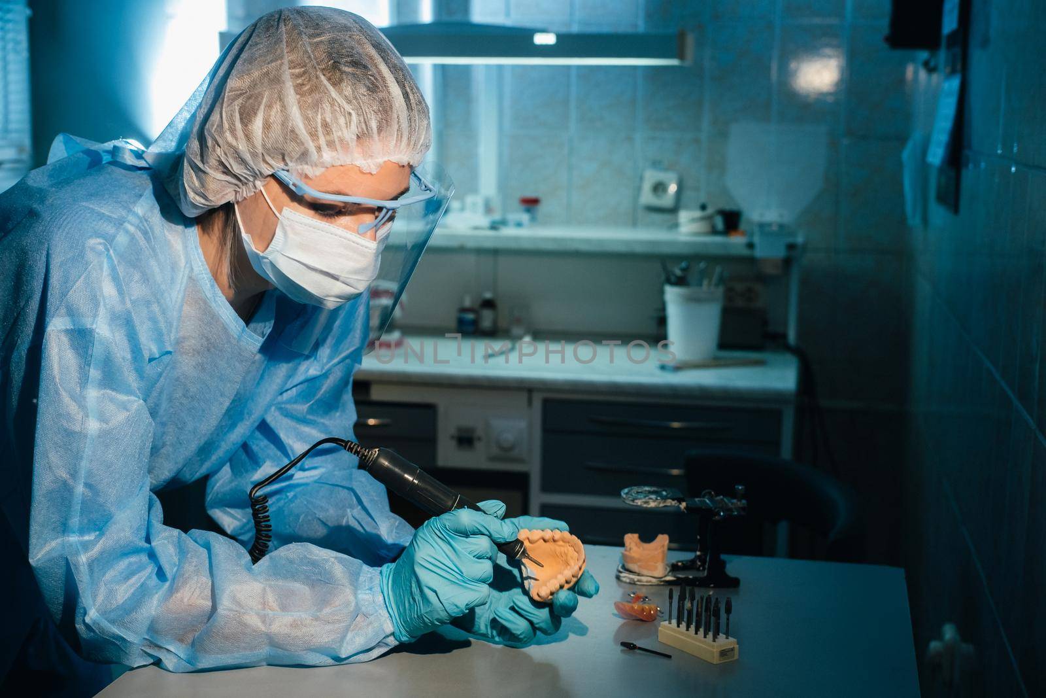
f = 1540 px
Could you estimate how far the clear face shield seen at (395, 233) is from the camera in m? Approximately 1.68m.
Test: the clear face shield seen at (395, 233) width greater than 0.1m? Yes.
What's your best estimate of how long the disposable hair net seen at (292, 108) is in m? Approximately 0.26m.
